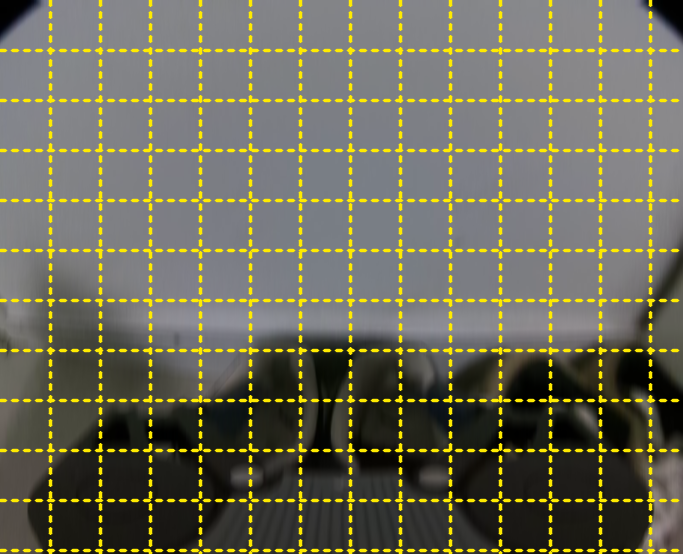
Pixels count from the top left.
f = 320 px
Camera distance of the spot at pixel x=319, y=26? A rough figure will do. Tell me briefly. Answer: Estimated at 0.10m.
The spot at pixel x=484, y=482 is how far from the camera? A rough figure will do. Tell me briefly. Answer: About 0.05m.
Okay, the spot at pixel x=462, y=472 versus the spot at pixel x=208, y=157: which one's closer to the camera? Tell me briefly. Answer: The nearer one is the spot at pixel x=462, y=472.
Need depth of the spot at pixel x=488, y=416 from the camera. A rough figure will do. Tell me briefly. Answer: It's about 0.08m away.
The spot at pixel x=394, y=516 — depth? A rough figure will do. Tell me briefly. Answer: 0.04m, roughly.
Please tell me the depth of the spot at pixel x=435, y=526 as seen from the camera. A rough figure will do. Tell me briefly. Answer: It's about 0.04m away.
